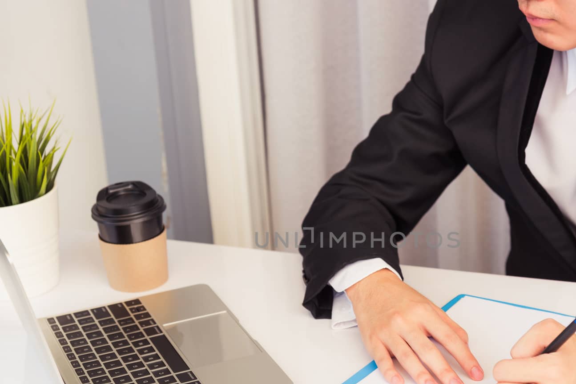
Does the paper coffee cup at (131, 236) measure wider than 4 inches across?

no

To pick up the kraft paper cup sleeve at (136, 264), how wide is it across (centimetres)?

around 7.6 centimetres

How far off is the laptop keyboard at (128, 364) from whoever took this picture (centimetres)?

around 118.3 centimetres

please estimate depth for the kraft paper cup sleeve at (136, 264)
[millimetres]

around 1339 millimetres

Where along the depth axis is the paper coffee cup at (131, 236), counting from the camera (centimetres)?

around 133.2 centimetres

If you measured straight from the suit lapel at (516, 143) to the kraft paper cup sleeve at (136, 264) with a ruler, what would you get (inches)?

around 19.4 inches

